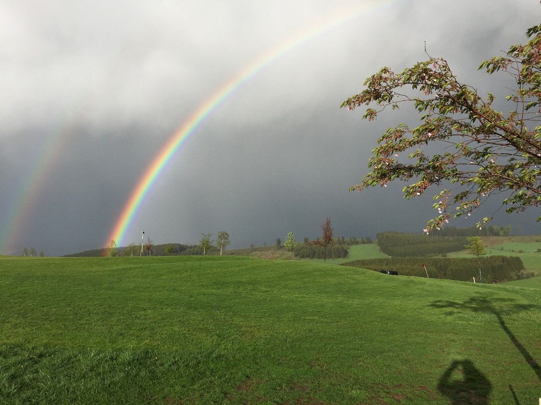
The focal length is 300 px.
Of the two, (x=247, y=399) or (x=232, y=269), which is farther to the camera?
(x=232, y=269)

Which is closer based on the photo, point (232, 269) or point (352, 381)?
point (352, 381)

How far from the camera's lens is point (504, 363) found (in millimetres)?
9781

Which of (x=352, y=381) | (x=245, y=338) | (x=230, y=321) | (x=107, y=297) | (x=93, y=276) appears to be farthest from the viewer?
(x=93, y=276)

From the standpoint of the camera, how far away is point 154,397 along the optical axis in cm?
646

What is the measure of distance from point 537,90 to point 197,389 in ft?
32.1

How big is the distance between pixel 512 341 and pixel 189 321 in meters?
13.6

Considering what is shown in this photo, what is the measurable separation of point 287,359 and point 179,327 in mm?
4796

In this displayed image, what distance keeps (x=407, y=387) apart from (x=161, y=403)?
593cm

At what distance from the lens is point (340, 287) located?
82.5ft

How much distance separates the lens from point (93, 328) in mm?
10922

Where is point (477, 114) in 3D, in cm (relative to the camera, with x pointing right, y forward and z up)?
(429, 629, 183)

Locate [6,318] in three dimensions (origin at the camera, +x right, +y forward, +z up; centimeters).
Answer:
(-1029, 1184, -453)

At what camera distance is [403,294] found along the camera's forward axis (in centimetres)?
2364

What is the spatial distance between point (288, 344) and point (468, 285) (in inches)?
1269

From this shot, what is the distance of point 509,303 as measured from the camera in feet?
74.3

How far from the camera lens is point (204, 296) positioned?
19016 mm

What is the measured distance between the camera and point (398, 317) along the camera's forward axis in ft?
52.7

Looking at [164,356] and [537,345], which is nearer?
[164,356]

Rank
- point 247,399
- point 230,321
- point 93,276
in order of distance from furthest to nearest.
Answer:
1. point 93,276
2. point 230,321
3. point 247,399

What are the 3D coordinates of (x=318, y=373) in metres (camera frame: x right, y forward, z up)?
(1.29, 8.16, -4.62)

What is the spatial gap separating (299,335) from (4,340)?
9.56 meters

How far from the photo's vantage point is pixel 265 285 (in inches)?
949
